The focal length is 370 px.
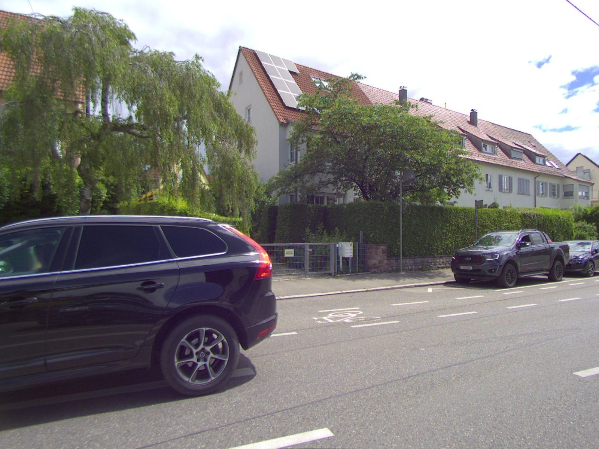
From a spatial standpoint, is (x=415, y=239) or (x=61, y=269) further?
(x=415, y=239)

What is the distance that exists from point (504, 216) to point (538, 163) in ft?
86.4

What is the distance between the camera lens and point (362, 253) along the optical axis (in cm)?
1388

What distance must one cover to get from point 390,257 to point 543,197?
3380 cm

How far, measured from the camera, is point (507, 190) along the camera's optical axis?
3476 cm

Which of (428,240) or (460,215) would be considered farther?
(460,215)

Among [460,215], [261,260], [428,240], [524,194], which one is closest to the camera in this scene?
[261,260]

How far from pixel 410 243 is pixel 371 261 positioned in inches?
94.8

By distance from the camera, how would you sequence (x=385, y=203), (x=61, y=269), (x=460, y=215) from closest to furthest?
(x=61, y=269) → (x=385, y=203) → (x=460, y=215)

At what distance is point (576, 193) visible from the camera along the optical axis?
40.2 m

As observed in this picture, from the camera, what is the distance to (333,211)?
15.6 m

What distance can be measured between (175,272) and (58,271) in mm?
908

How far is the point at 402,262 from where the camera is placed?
14357 millimetres

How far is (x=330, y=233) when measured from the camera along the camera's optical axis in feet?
43.7

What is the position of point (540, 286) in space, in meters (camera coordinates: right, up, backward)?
(7.12, -1.77, -10.61)

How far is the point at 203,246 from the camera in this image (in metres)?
3.67

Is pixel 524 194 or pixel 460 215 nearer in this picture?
pixel 460 215

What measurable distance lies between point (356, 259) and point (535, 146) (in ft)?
138

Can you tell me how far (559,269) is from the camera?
43.5ft

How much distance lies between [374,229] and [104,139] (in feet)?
30.1

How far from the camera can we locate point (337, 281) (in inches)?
441

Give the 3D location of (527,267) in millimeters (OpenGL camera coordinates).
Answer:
(7703, -1388, -12141)

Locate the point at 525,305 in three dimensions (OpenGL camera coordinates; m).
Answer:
(4.83, -1.66, -7.69)
